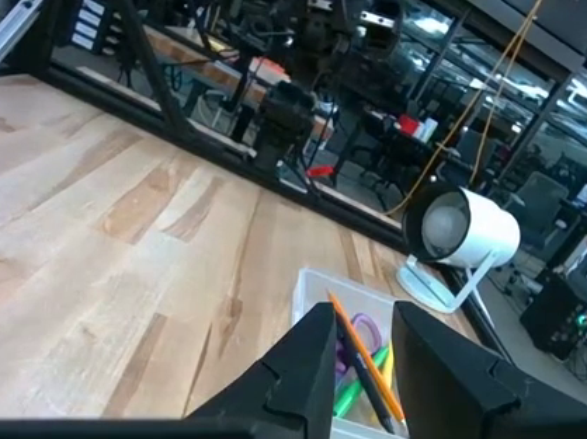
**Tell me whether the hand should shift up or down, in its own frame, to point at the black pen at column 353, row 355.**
down

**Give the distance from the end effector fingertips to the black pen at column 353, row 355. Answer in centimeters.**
roughly 30.6 centimeters

